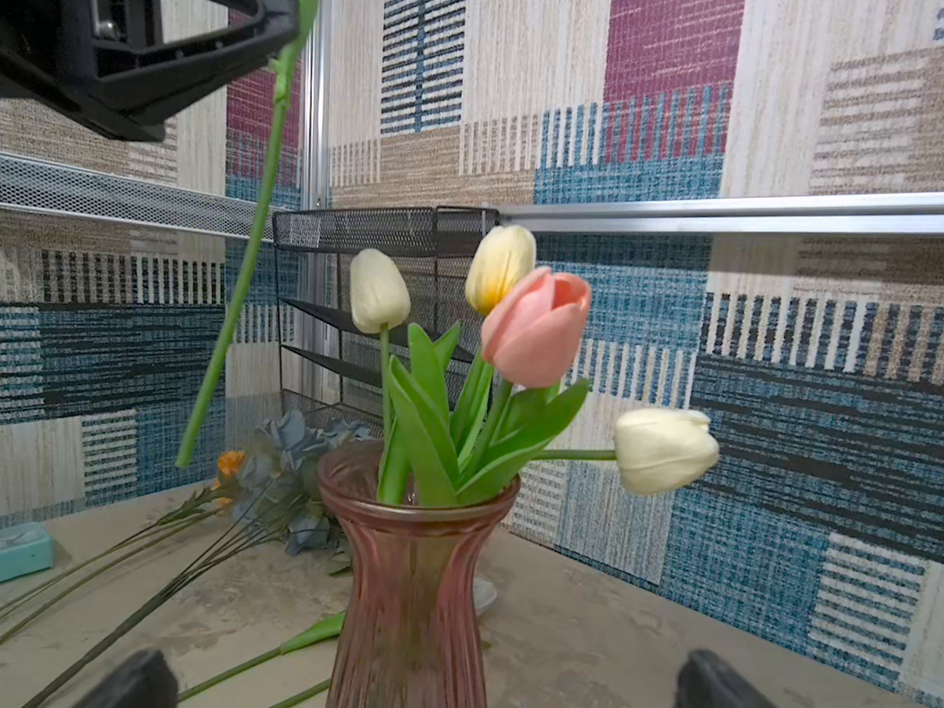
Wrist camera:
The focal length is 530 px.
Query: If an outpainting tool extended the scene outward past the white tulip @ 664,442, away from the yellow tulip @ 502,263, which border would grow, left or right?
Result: right
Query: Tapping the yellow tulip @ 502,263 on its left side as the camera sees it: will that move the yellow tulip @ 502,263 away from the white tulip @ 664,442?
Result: no
